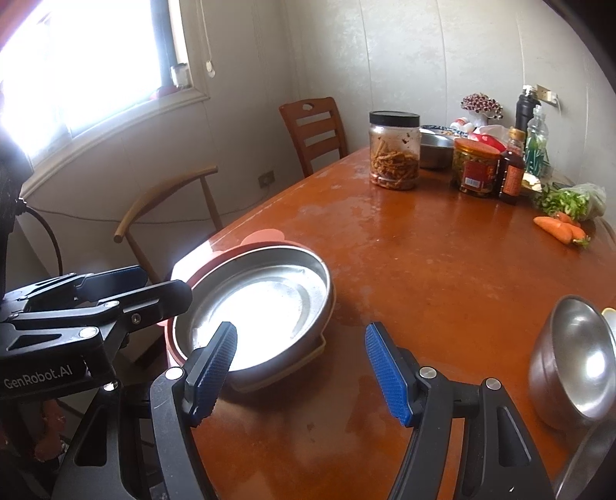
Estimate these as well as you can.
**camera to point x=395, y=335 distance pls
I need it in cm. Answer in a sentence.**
It's 19.0 cm away.

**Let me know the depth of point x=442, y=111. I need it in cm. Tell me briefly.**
Around 82.3 cm.

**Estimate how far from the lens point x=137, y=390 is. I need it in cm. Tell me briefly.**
Approximately 6.4 cm.

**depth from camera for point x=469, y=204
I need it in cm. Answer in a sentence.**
It's 33.8 cm away.

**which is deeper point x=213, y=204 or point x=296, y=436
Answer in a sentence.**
Point x=213, y=204 is farther.

